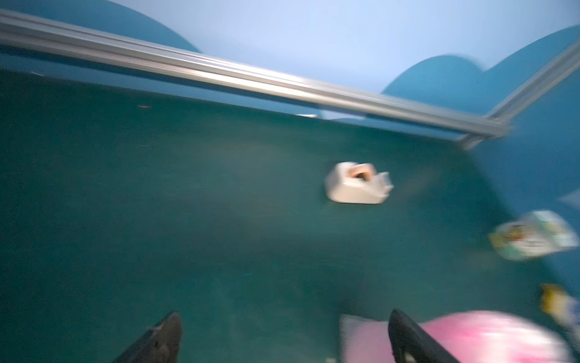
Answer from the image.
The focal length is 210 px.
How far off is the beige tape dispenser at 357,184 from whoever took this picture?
35.9 cm
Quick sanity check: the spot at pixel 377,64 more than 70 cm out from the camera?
no
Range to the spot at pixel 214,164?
33.8 cm
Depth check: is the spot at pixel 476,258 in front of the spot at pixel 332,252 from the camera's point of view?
no
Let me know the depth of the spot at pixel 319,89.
43.4 cm
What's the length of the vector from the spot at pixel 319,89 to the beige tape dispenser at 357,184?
20.7 cm
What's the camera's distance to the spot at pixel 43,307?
20.2 cm
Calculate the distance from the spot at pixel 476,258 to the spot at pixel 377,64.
43.3 cm
